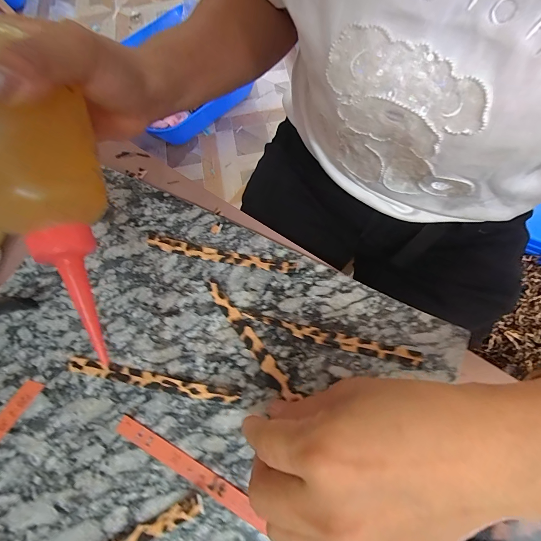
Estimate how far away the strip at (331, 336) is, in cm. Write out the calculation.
Opposite edges: (246, 317), (423, 358)
Physical span: about 13.5 cm
Span in the image = sqrt((423 - 246)^2 + (358 - 317)^2) = 182 px
Focal length: about 290 px
Distance from the camera = focal length * physical span / span in the image = 290 * 13.5 / 182 = 21.5 cm
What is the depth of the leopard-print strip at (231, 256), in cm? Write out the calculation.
Opposite edges: (147, 240), (296, 270)
Physical span: about 12.7 cm
Span in the image = sqrt((296 - 147)^2 + (270 - 240)^2) = 152 px
Distance from the camera = focal length * physical span / span in the image = 290 * 12.7 / 152 = 24.2 cm
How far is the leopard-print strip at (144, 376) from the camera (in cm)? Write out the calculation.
Opposite edges: (68, 362), (238, 399)
Physical span: about 12.8 cm
Span in the image = sqrt((238 - 68)^2 + (399 - 362)^2) = 174 px
Distance from the camera = focal length * physical span / span in the image = 290 * 12.8 / 174 = 21.3 cm
